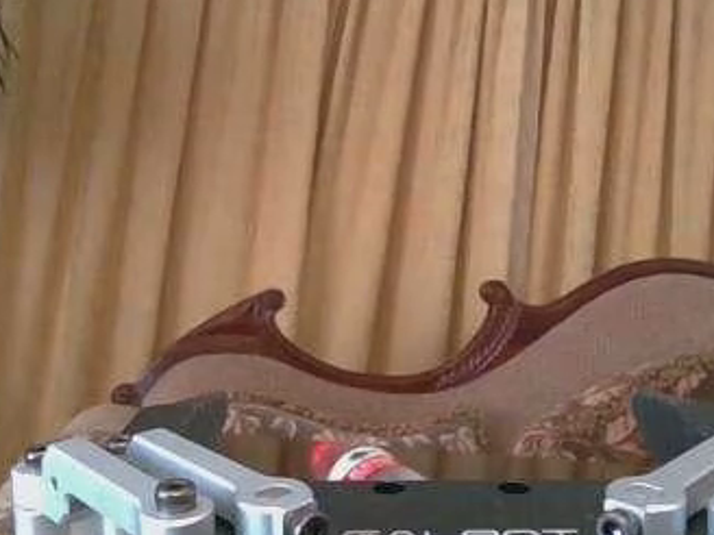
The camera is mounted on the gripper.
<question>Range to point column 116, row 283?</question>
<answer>Point column 116, row 283 appears at a camera distance of 2.60 metres.</answer>
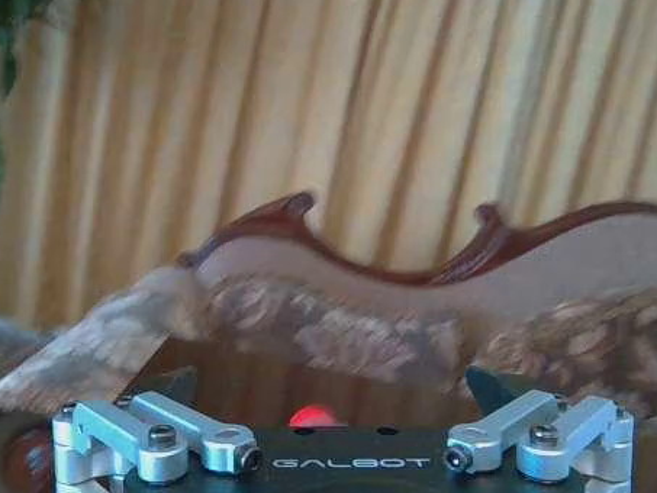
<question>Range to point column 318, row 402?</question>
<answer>Point column 318, row 402 appears at a camera distance of 0.50 metres.</answer>
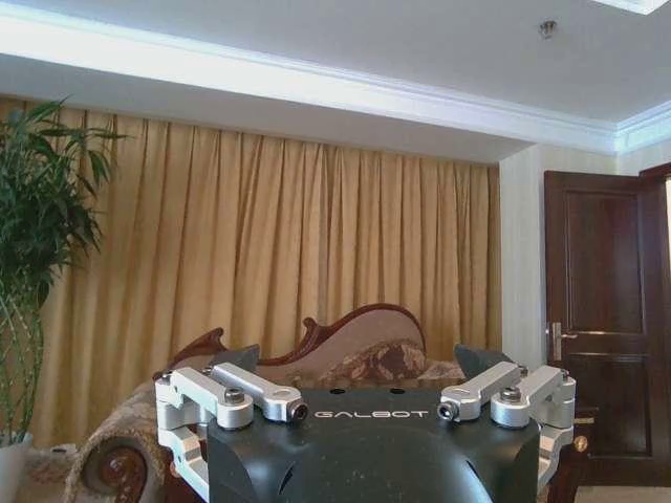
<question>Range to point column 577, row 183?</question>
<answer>Point column 577, row 183 appears at a camera distance of 2.78 metres.</answer>
